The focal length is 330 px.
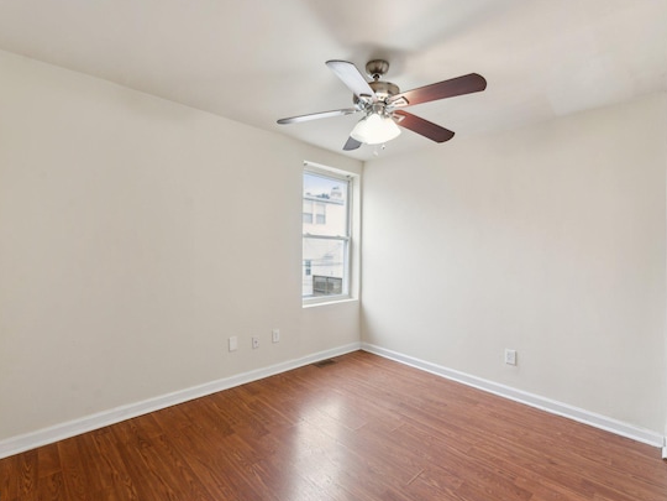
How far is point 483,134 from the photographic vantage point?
3158 millimetres

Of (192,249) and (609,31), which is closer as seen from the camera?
(609,31)

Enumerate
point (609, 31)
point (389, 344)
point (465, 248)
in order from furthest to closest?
1. point (389, 344)
2. point (465, 248)
3. point (609, 31)

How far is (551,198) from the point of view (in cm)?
280

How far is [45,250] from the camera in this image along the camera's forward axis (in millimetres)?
1946

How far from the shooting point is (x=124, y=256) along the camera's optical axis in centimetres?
227

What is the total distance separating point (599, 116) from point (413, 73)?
60.1 inches

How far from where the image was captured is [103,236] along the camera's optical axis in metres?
2.17

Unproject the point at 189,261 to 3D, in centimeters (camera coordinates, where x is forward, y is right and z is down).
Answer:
(263, -120, 9)

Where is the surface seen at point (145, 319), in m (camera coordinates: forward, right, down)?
(2.38, -1.44, 0.53)

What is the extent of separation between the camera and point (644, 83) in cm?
228

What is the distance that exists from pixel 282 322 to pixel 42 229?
6.83 feet

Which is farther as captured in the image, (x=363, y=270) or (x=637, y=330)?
(x=363, y=270)

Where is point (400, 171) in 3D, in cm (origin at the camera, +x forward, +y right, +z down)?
(377, 74, -88)

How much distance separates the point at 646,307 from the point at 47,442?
4068 millimetres

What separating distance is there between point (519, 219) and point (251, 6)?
258 centimetres

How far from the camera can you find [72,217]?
6.70 feet

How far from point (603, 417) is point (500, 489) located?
4.28 ft

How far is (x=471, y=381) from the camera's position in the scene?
3206 mm

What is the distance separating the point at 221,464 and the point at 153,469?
378mm

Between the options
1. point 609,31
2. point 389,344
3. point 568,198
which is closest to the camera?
point 609,31

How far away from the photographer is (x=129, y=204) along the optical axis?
2.29m

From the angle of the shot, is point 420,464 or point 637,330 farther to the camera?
point 637,330
